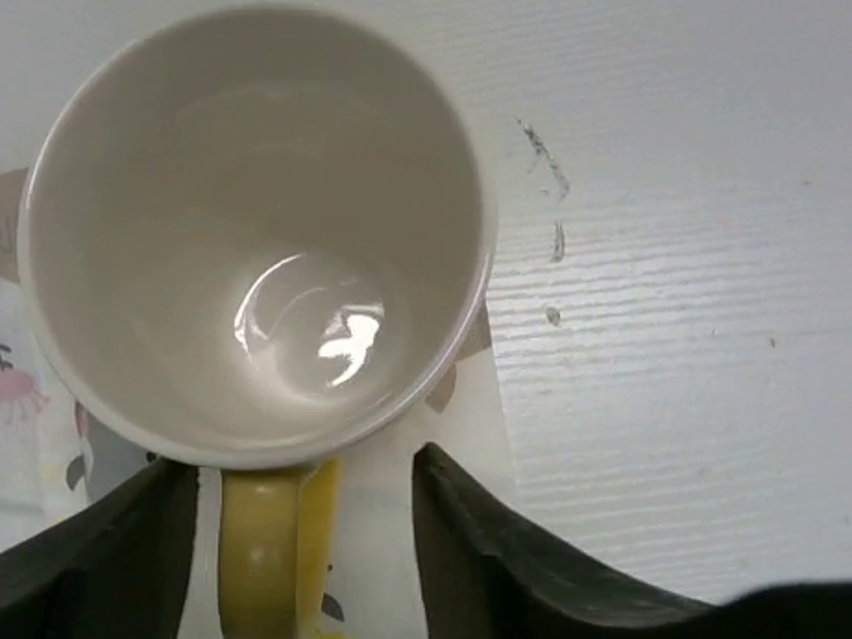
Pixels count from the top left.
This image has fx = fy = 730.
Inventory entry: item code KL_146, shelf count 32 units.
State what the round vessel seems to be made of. Glazed ceramic
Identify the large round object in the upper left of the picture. It is an empty mug with a pale, glossy inside.
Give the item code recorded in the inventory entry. KL_146
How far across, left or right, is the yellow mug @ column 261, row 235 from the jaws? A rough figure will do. left 1 centimeter
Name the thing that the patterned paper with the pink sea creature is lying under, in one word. Mug
